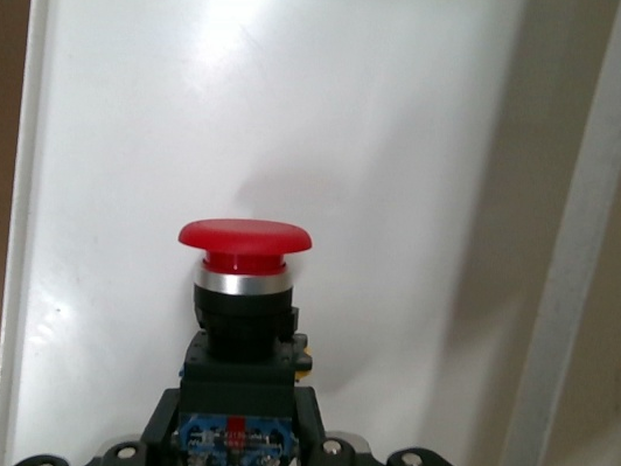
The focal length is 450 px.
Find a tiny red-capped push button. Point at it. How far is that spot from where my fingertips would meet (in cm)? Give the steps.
Where the fingertips would meet: pixel (239, 411), depth ≈ 16.4 cm
Tiny red-capped push button: pixel (241, 245), depth ≈ 12.4 cm
Ahead = object depth - fingertip depth = 12.4 - 16.4 = -4.0 cm
Right of the fingertips ≈ 0.3 cm
Down from the fingertips ≈ -6.0 cm
Distance = sqrt(ahead^2 + right^2 + down^2) = sqrt((-4.0)^2 + 0.3^2 + (-6.0)^2) = 7.2 cm
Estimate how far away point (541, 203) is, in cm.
17.3
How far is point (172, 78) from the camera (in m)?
0.161
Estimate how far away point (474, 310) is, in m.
0.178
